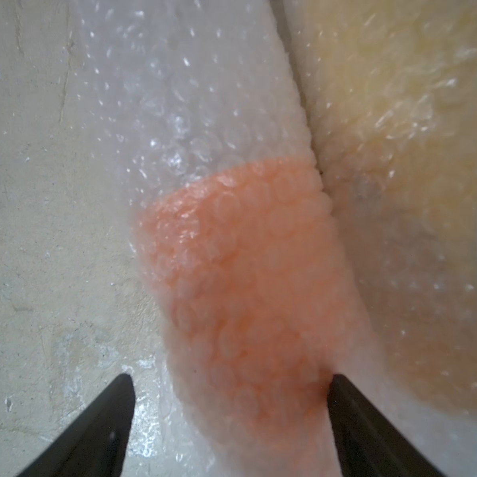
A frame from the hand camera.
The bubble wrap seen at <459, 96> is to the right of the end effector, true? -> Yes.
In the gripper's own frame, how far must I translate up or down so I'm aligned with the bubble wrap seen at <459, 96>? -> Up by 8.7cm.
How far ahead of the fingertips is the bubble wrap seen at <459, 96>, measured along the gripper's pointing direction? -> 1.7cm.
